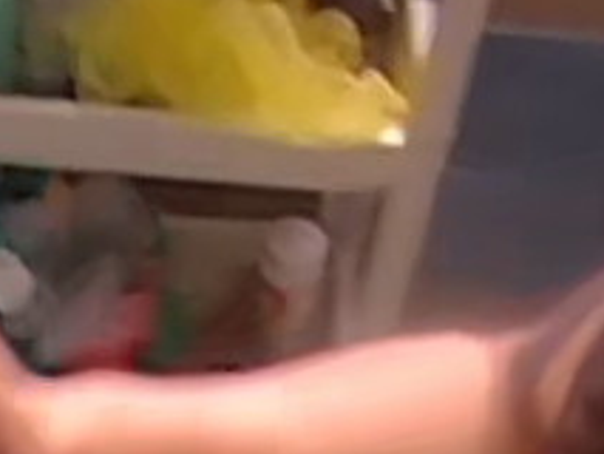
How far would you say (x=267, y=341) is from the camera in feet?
3.764

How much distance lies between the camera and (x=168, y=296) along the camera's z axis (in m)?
1.105

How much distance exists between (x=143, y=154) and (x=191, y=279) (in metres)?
0.246

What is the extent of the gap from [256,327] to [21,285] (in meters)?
0.239

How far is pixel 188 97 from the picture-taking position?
925 mm

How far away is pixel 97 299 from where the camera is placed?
1.082m

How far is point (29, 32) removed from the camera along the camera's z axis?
0.899 metres

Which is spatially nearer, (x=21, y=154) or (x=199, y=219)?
(x=21, y=154)

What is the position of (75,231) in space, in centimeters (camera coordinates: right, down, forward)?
(-15.1, 0.3, 106.7)

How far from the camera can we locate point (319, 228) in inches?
45.31

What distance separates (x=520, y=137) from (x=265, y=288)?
0.661 feet

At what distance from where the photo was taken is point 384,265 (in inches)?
38.49

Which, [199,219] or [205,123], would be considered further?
[199,219]

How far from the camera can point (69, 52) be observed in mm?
908

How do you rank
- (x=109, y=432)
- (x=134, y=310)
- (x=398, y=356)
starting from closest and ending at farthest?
(x=109, y=432), (x=398, y=356), (x=134, y=310)

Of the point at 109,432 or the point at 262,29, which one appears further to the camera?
the point at 262,29

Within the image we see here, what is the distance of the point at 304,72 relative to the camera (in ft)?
3.054

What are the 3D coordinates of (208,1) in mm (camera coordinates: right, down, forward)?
(-52, -125, 893)

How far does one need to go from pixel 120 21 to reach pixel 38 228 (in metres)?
0.212

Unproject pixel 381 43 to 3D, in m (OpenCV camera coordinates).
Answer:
(0.047, -0.110, 0.981)

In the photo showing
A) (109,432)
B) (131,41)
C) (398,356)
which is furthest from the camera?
(131,41)

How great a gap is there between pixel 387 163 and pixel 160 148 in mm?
130

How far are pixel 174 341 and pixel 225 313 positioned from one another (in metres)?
0.041
